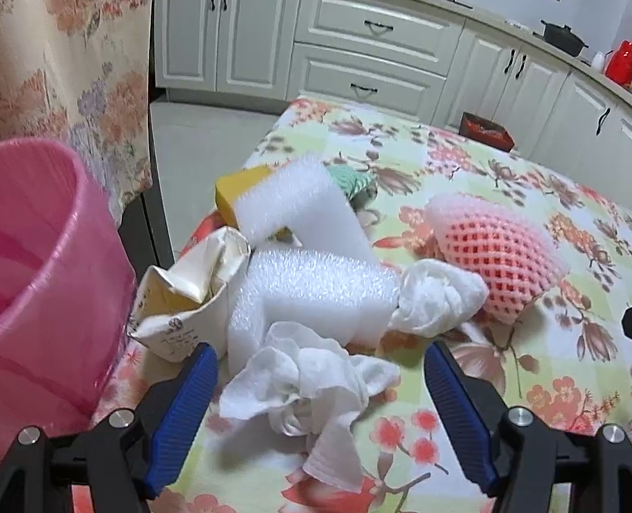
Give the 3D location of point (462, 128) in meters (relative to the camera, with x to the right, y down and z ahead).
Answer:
(0.692, -0.611, 1.486)

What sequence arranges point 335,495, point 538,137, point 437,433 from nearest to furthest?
point 335,495 < point 437,433 < point 538,137

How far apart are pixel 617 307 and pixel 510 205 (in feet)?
0.588

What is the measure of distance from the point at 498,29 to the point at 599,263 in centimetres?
141.9

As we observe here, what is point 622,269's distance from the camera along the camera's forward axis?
32.8 cm

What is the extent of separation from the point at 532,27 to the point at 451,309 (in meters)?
2.246

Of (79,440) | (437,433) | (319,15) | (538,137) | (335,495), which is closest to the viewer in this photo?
(79,440)

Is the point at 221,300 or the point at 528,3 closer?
the point at 221,300

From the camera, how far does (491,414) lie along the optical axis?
2.79 inches

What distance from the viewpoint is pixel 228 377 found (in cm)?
19.0

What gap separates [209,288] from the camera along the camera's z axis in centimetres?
16.3

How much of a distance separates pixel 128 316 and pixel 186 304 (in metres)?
0.106

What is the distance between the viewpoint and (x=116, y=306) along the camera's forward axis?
0.666ft

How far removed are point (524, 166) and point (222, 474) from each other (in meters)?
0.533

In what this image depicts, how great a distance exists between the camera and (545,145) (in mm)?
1437

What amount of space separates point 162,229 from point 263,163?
1.743 ft

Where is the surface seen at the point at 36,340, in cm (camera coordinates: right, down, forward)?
(-13.2, 3.9, 12.3)

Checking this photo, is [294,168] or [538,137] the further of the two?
[538,137]

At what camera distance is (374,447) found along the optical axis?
174 millimetres

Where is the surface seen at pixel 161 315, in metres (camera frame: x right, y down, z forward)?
(-0.074, 0.029, 0.156)

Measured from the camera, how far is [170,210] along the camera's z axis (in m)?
1.156

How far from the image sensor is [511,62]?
1.270 m
